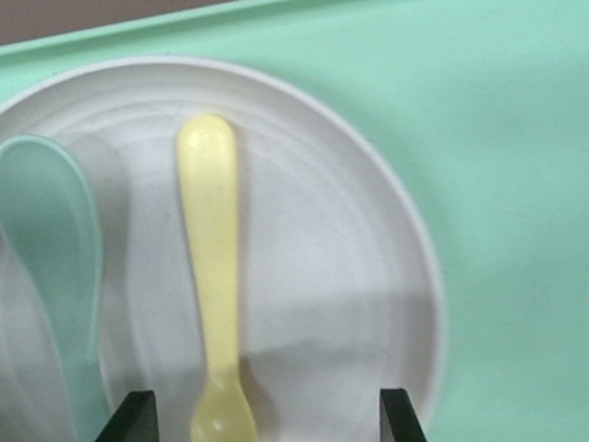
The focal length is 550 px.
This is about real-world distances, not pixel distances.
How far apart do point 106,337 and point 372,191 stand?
121 mm

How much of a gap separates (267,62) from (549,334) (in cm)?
15.8

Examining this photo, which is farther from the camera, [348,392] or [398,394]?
[348,392]

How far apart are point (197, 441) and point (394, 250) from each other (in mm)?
106

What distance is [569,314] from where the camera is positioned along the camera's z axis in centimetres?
22.4

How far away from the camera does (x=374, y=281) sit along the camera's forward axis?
0.724 ft

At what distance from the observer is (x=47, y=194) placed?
21.3 centimetres

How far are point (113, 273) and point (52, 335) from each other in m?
0.036

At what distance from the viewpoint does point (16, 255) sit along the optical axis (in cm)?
21.1

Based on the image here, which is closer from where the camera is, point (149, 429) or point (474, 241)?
point (149, 429)

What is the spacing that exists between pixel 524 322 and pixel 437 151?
3.12 inches

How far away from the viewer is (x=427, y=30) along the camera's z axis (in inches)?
8.23

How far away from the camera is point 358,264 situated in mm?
220

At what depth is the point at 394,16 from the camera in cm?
20.9

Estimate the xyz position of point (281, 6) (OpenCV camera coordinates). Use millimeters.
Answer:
(-5, -81, 207)

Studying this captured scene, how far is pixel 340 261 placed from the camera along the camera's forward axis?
0.219 meters

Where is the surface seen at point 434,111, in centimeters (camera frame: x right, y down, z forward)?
(5.4, -4.3, 21.3)

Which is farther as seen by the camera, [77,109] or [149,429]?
[77,109]

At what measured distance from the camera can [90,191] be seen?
0.210 m

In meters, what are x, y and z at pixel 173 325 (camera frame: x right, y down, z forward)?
(-0.048, 0.042, 0.223)

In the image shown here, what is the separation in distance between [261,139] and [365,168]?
4.1 centimetres
